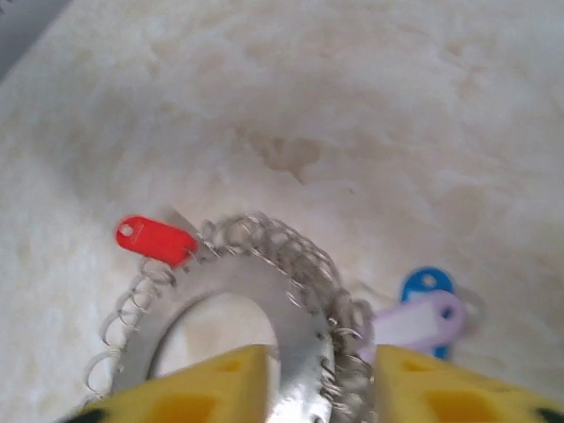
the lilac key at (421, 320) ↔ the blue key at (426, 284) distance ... 16 millimeters
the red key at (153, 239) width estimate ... 22 millimeters
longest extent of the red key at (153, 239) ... 51 millimeters
